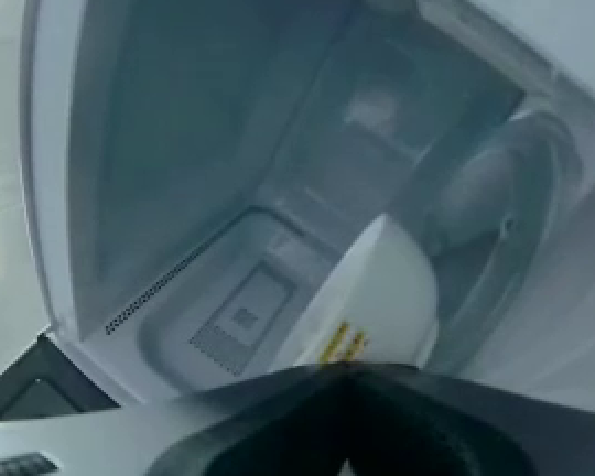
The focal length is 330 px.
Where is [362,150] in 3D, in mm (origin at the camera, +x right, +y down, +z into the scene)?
(71, -97, 355)

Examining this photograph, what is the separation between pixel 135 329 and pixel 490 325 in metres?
0.252

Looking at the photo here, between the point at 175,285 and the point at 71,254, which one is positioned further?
the point at 175,285

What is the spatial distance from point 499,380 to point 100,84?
0.571ft

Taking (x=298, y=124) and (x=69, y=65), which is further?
(x=298, y=124)

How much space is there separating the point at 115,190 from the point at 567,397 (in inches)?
8.22

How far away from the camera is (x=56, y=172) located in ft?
0.424

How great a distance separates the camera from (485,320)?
0.119 meters

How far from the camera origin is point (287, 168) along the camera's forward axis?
401 mm

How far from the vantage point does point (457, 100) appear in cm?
28.5

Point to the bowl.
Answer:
[382,278]

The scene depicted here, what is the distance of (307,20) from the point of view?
0.714ft

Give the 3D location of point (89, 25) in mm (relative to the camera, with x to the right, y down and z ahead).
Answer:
(-69, -65, 88)

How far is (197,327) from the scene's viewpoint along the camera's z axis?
12.21 inches

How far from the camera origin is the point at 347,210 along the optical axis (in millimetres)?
404

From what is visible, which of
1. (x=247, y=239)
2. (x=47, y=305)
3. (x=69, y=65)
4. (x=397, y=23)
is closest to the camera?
(x=69, y=65)

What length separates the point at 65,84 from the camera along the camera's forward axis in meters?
0.101

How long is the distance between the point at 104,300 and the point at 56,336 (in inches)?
2.28
